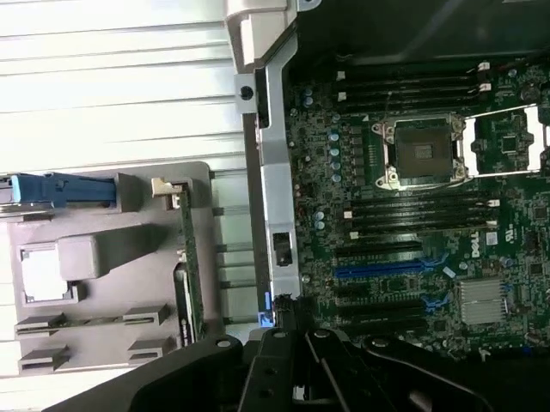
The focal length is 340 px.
Q1. Camera distance of the gpu at column 188, row 257?
A1. 29.0 cm

Q2. How far does the point at column 199, row 183 lie from the point of view of this shot?
A2. 35.9 cm

Q3. please estimate depth for the point at column 267, row 57
A3. 20.5 cm

Q4. What's the camera's distance to the motherboard at column 412, row 215?
A4. 34.7 cm

Q5. the point at column 192, row 108 vs the point at column 199, row 325, which is further away
A5. the point at column 192, row 108

Q6. Does the point at column 73, row 45 lie beyond 30 cm of the camera? (Y/N)
A6. Y

